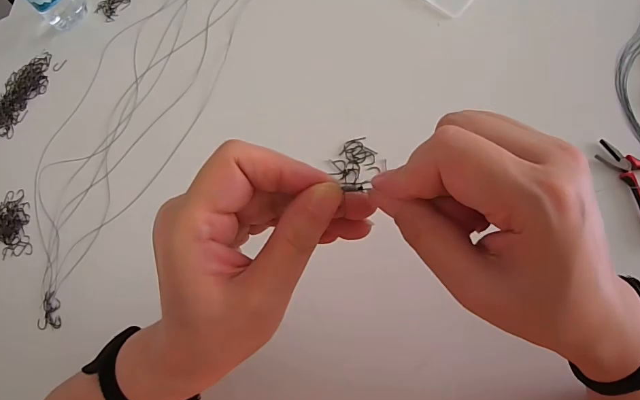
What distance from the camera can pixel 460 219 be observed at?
16.0cm

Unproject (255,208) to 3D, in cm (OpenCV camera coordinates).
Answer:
(-2.8, 0.4, 18.4)

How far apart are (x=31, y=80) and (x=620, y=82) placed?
2.276 feet

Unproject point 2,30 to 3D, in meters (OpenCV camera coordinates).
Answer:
(-0.483, -0.248, 0.457)

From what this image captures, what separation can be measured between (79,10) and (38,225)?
0.282 metres

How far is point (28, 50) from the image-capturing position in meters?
0.436

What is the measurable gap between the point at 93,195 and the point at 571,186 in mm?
401

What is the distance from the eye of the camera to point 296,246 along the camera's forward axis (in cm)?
17.3

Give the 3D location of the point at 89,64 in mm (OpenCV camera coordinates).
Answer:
(-271, -155, 419)

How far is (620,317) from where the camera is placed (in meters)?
0.142

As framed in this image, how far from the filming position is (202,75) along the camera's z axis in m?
0.398

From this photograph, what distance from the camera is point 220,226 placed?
0.542ft

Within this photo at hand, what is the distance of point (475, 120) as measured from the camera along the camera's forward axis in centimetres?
14.4

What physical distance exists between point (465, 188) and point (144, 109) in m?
0.360

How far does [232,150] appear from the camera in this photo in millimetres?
168

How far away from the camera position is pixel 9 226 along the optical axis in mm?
370
